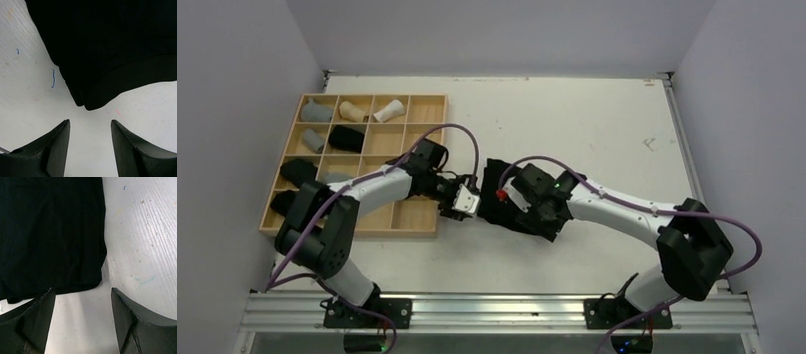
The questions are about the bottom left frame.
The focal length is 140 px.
Input: how far ahead of the gripper tips is the cloth near [45, 236] along its axis
Roughly is fine.
Output: 9 cm
Input: How far must the arm move sideways so the gripper is aligned with the cloth near [45, 236]? Roughly is fine.
Output: 6 cm to the left
